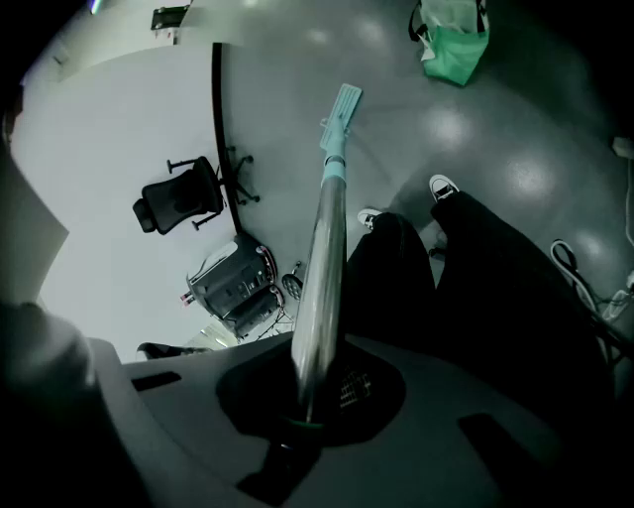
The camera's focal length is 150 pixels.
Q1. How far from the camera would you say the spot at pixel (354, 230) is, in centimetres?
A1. The depth is 90.6 cm.

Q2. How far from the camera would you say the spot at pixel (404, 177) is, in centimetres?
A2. The depth is 57.2 cm.

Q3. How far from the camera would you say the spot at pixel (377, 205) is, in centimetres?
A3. The depth is 73.0 cm.

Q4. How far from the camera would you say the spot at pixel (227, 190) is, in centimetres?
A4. The depth is 167.2 cm.

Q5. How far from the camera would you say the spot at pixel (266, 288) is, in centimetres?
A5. The depth is 240.4 cm.

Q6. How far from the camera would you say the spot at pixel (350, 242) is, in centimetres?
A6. The depth is 97.6 cm.

